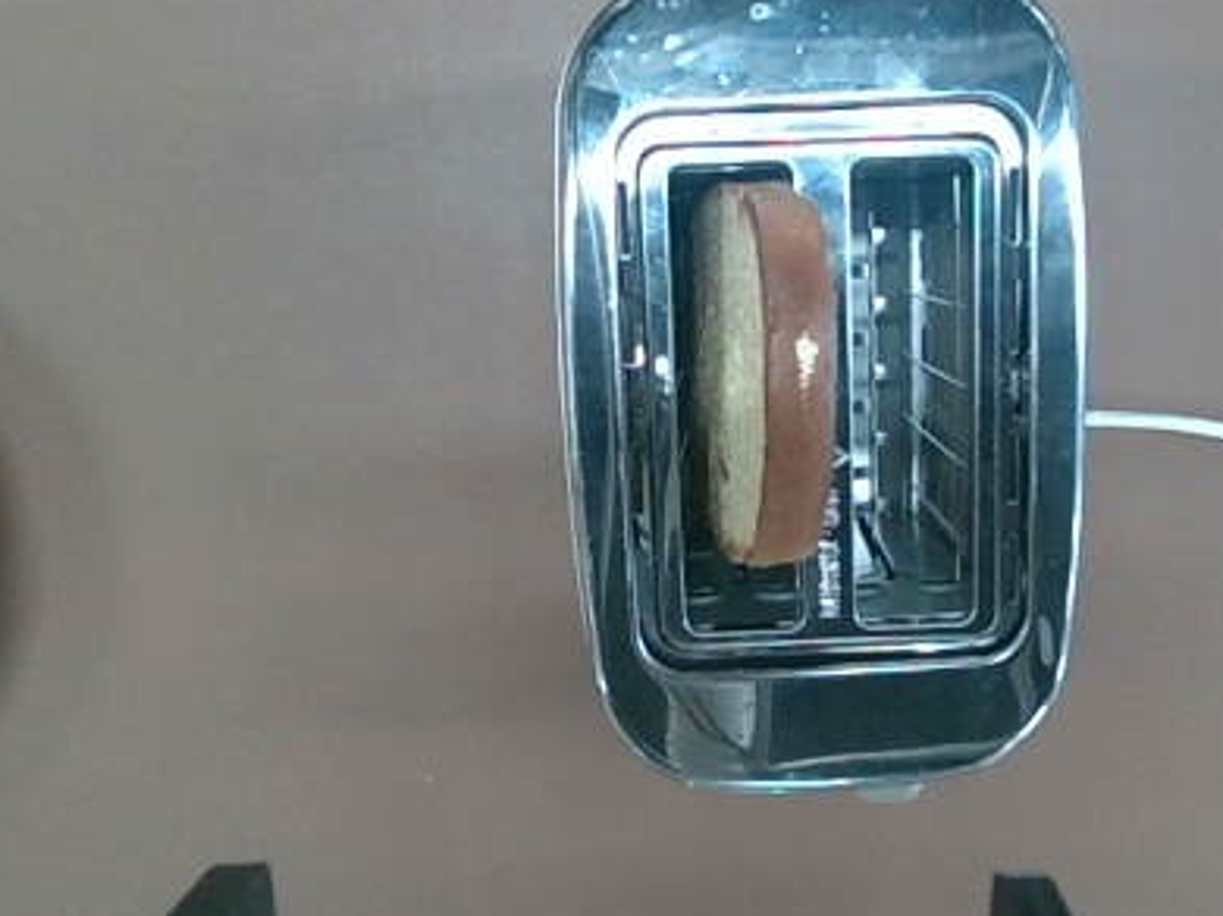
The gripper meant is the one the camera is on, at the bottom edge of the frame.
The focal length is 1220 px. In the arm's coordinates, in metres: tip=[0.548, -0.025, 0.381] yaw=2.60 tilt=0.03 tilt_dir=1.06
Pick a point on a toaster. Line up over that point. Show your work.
Toaster: pixel (820, 36)
Going straight down, the gripper lands at: (683, 555)
Offset right in the image ≈ 0.041 m
Offset up in the image ≈ 0.149 m
Image right, in the arm's axes = (cos(yaw), sin(yaw)) = (cos(2.60), sin(2.60)) = (-0.857, 0.516)
Image up, in the arm's axes = (-sin(yaw), cos(yaw)) = (-0.516, -0.857)
Move = offset right × image right + offset up × image up = 0.041 × (-0.857, 0.516) + 0.149 × (-0.516, -0.857) = (-0.112, -0.107) m
New position = tip + move = (0.548, -0.025) + (-0.112, -0.107) = (0.436, -0.132) m
Distance to move = √((-0.112)² + (-0.107)²) = 0.155 m
Already lined up (within 0.02 m)? 0.155 ≥ 0.02, so no
